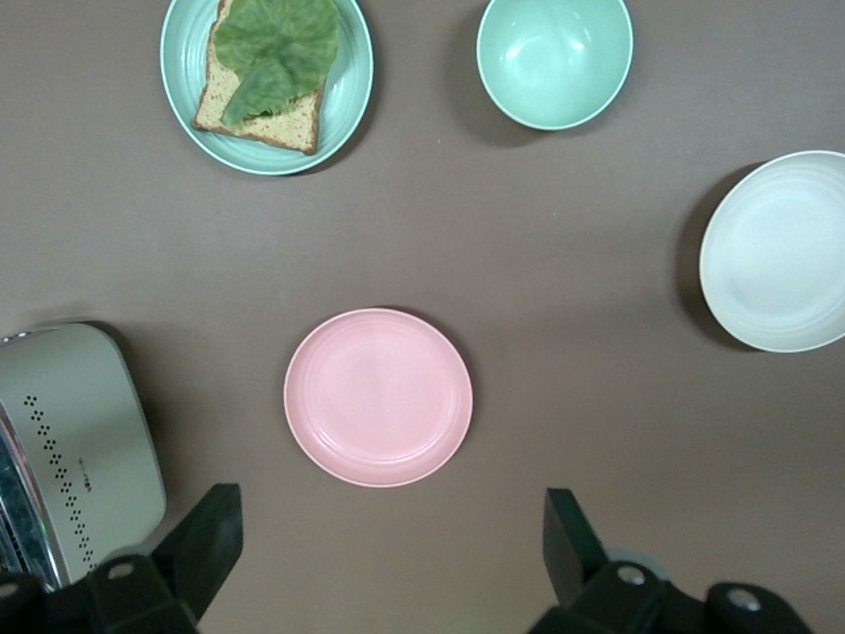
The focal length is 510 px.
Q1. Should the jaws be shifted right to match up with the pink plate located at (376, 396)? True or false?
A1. false

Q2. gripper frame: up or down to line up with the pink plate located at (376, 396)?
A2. down

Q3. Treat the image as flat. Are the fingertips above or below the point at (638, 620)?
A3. above

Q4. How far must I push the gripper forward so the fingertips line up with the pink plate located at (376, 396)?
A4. 0.387 m

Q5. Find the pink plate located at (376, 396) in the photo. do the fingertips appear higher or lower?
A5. lower

